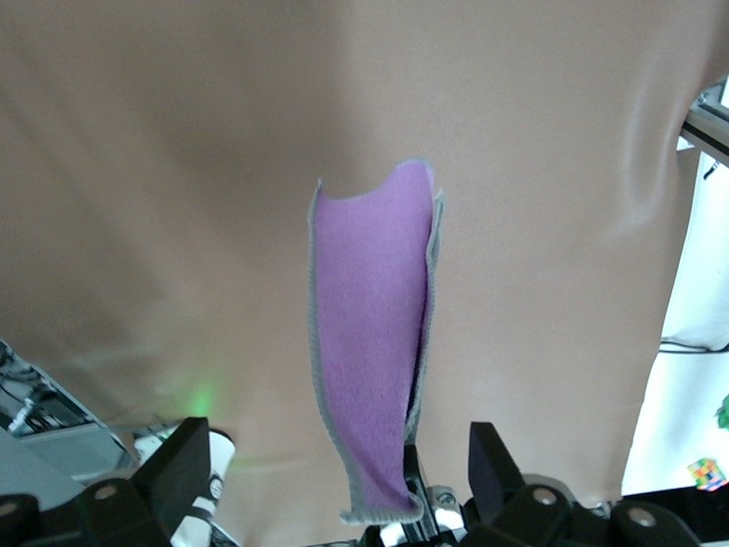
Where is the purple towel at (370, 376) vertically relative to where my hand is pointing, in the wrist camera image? 1.3 centimeters up.
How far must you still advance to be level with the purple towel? About 4.3 centimeters.
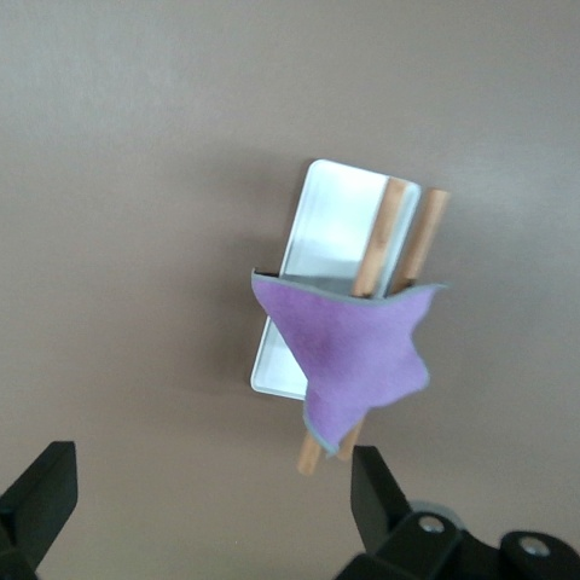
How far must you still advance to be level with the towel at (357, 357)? About 17.9 centimeters.
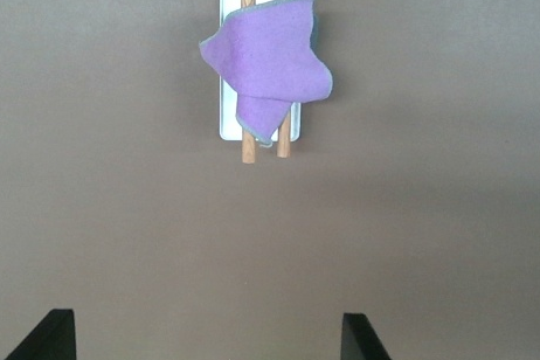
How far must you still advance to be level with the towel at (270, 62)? About 30.8 centimeters.
